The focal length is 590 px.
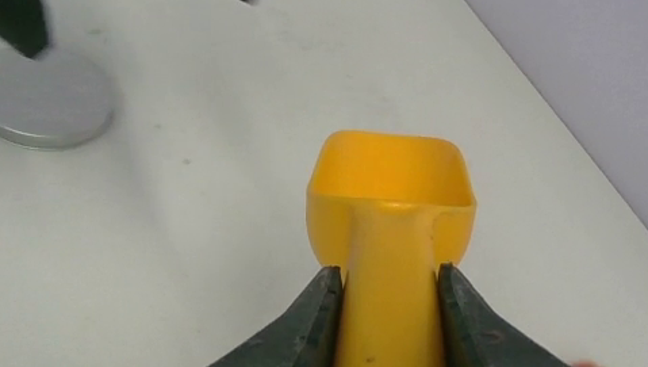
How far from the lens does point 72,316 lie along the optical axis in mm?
337

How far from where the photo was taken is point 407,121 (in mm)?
543

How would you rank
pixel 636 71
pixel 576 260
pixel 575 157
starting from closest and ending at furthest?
pixel 576 260
pixel 636 71
pixel 575 157

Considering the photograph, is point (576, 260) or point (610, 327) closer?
point (610, 327)

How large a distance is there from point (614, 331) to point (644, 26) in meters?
0.294

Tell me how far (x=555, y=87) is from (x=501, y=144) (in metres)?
0.124

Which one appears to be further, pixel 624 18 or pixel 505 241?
pixel 624 18

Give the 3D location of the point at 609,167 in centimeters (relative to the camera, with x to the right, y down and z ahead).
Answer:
(30.9, -1.8, 60.0)

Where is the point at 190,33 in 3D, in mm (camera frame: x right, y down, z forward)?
(-109, -125, 510)

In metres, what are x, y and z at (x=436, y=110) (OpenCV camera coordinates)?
(0.112, -0.072, 0.571)

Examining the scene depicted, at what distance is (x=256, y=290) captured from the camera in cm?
38.4

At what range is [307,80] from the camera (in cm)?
52.8

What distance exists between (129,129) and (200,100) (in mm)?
63

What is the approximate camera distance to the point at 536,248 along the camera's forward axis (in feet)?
1.645

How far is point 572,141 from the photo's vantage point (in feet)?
2.052

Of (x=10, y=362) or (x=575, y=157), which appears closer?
(x=10, y=362)

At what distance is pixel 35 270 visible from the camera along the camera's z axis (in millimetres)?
346

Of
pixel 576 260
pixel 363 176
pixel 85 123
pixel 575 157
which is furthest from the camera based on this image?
pixel 575 157

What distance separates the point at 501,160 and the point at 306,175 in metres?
0.212

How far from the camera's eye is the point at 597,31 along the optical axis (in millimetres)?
581

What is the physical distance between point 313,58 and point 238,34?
0.069 meters

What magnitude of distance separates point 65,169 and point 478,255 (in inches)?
12.15

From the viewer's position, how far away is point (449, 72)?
24.33 inches
